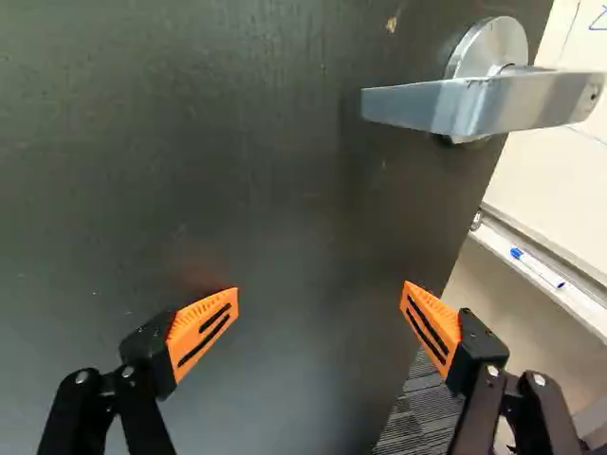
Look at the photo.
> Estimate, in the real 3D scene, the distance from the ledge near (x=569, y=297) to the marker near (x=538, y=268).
7.5 centimetres
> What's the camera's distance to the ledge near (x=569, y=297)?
41.4 centimetres
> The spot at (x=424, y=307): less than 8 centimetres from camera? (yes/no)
no
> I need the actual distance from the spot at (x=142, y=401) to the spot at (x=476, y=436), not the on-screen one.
12.7 centimetres
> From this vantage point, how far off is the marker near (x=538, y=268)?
47.3 centimetres
